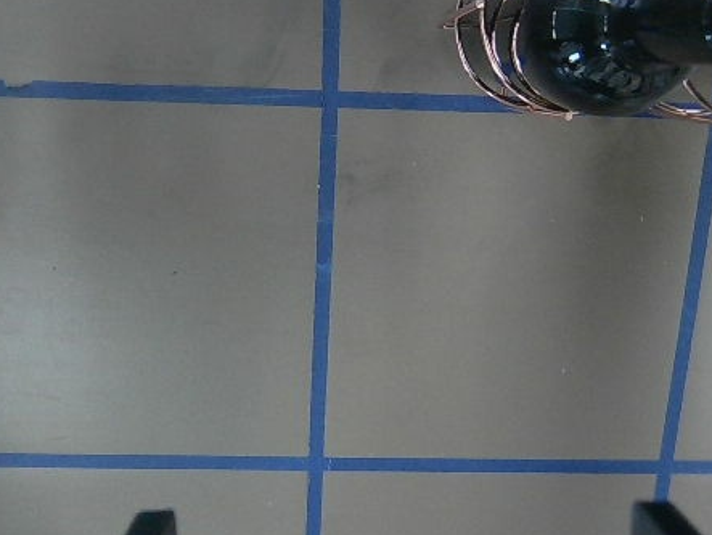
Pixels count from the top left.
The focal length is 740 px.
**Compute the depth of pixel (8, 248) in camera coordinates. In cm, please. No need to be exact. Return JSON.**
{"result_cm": 45}

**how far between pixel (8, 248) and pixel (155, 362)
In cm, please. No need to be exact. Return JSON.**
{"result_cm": 11}

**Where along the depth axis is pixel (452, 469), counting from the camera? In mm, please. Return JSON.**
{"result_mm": 505}

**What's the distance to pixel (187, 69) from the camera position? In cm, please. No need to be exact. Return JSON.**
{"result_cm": 43}

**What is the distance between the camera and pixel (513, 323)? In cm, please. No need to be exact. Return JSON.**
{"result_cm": 48}

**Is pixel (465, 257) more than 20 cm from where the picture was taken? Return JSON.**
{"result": true}

